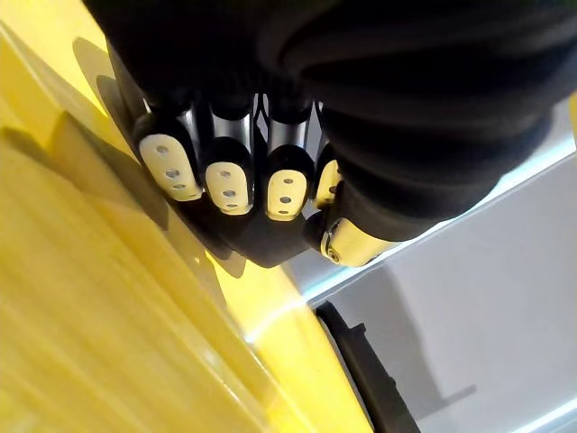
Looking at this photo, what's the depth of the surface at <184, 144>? ~8.1 centimeters.
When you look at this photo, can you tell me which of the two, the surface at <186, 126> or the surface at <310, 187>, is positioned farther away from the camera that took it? The surface at <310, 187>.
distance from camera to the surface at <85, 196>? ~6.6 centimeters.
